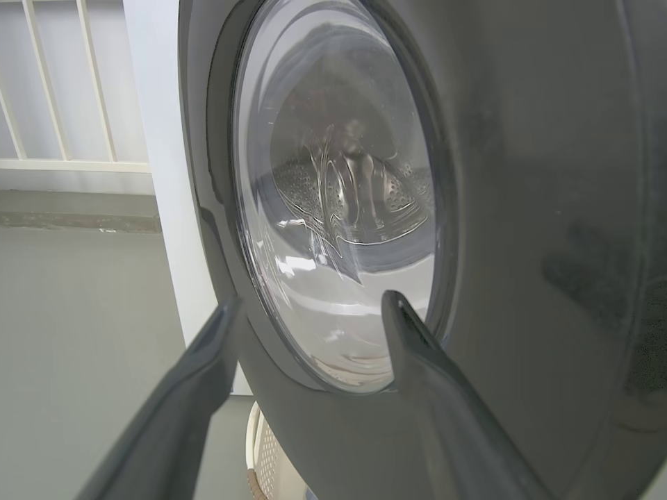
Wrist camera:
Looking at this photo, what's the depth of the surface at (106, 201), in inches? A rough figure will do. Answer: 53
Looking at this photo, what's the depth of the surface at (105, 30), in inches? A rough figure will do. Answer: 42
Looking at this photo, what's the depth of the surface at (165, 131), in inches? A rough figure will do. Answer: 16
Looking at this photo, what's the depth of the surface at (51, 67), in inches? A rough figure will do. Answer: 44
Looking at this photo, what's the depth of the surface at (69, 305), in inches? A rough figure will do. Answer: 34
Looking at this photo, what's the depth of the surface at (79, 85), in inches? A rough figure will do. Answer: 45
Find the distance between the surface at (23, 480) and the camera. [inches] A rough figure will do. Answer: 19
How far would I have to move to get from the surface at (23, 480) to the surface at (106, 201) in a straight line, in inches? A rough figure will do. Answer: 44
